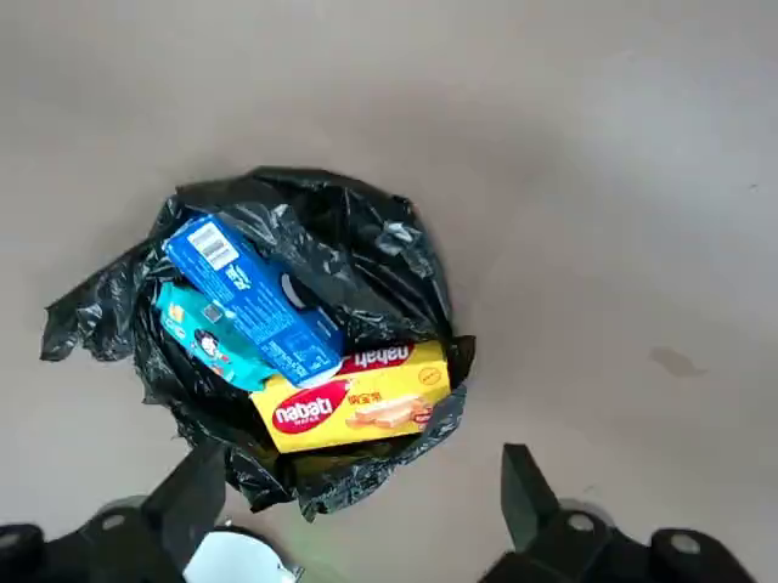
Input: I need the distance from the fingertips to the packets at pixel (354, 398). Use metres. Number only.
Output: 0.335
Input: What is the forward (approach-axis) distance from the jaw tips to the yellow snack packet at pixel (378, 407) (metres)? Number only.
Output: 0.322
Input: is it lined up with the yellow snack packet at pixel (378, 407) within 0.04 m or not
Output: no
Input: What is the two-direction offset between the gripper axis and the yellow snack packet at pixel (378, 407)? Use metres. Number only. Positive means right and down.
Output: [-0.010, 0.104]
